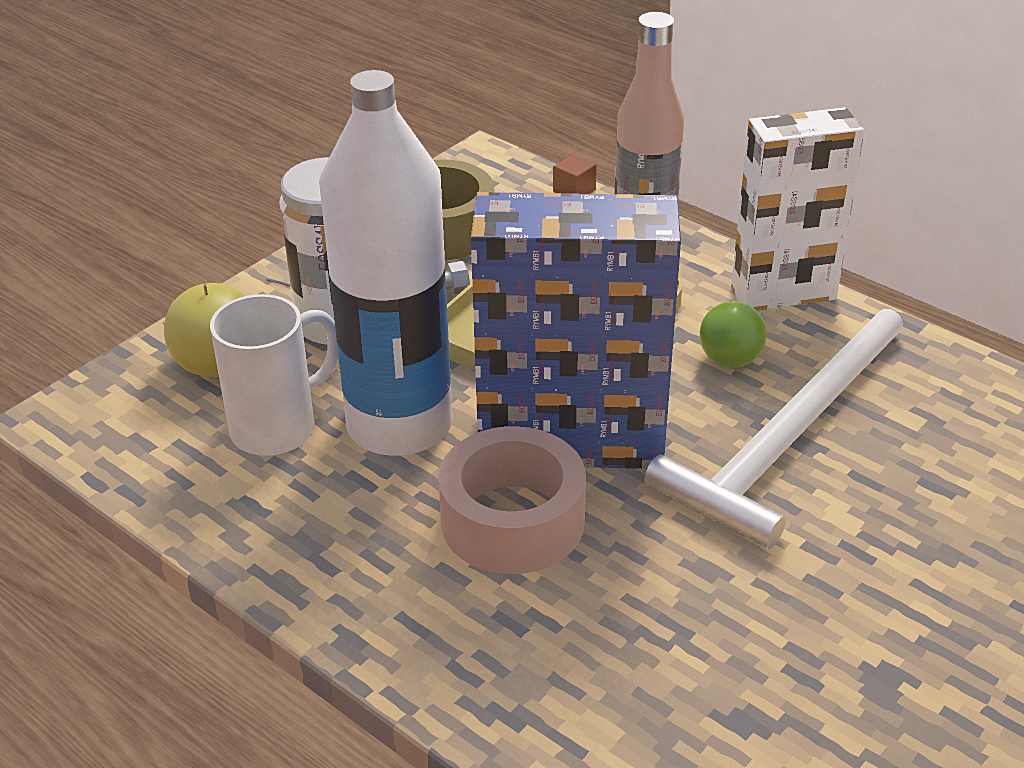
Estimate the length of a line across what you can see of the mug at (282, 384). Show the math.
Physical span ≈ 12.5 cm
Endpoints: (266, 295), (294, 448)
Apparent span = √((294 − 266)² + (448 − 295)²) = 156 px
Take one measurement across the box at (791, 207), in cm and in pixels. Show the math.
Physical span ≈ 9.6 cm
Endpoints: (740, 202), (850, 214)
Apparent span = √((850 − 740)² + (214 − 202)²) = 111 px
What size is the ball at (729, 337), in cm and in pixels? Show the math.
Physical span ≈ 5.5 cm
Endpoints: (709, 357), (756, 311)
Apparent span = √((756 − 709)² + (357 − 311)²) = 66 px
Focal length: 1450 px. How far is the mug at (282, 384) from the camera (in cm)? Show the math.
Depth = focal length × physical span ÷ apparent span = 1450 × 12.5 ÷ 156 = 116.2 cm
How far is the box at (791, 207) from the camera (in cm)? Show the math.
Depth = focal length × physical span ÷ apparent span = 1450 × 9.6 ÷ 111 = 125.4 cm
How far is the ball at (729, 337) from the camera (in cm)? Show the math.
Depth = focal length × physical span ÷ apparent span = 1450 × 5.5 ÷ 66 = 120.8 cm
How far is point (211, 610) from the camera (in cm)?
107.0
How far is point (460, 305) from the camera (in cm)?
130.4
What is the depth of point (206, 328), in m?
1.195
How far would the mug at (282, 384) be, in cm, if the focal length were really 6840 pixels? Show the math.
Depth = focal length × physical span ÷ apparent span = 6840 × 12.5 ÷ 156 = 548.1 cm
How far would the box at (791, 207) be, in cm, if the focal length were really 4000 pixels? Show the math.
Depth = focal length × physical span ÷ apparent span = 4000 × 9.6 ÷ 111 = 345.9 cm
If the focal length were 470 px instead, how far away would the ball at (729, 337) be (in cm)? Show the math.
Depth = focal length × physical span ÷ apparent span = 470 × 5.5 ÷ 66 = 39.2 cm
